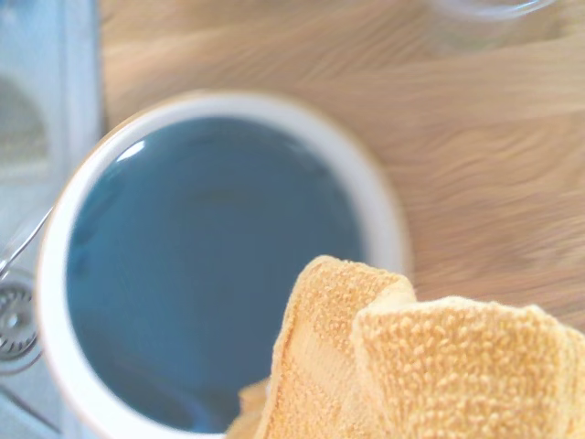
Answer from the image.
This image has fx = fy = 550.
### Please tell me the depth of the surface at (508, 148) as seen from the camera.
37.4 centimeters

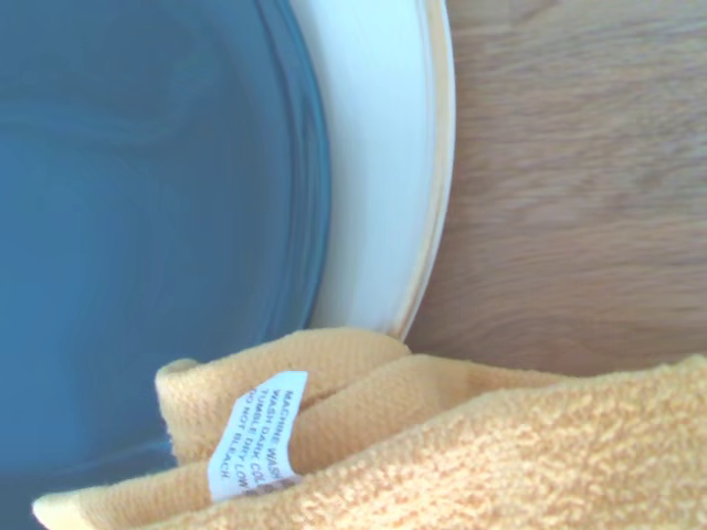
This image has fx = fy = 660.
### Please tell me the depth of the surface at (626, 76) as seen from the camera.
17.3 centimeters

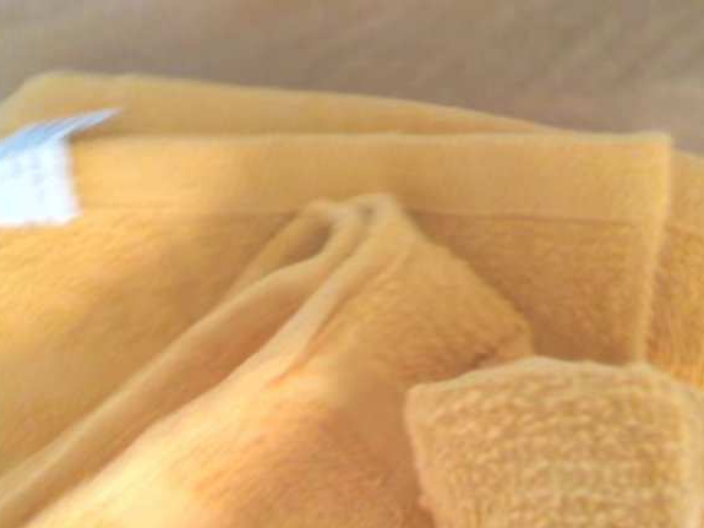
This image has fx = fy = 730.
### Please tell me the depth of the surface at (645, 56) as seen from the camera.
20.1 centimeters

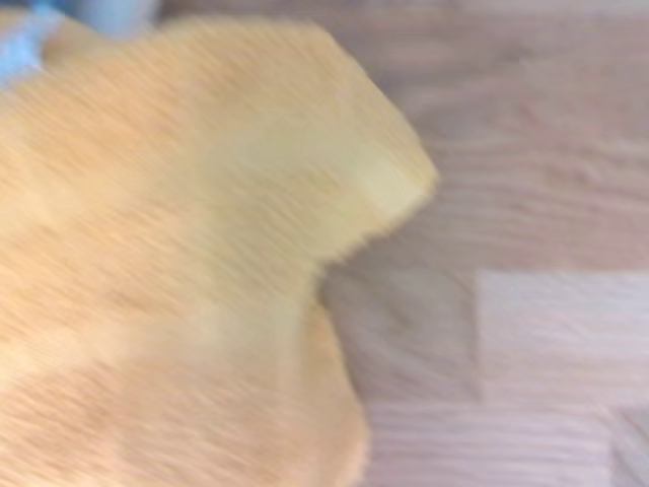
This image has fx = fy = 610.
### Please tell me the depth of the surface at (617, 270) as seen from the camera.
24.9 centimeters

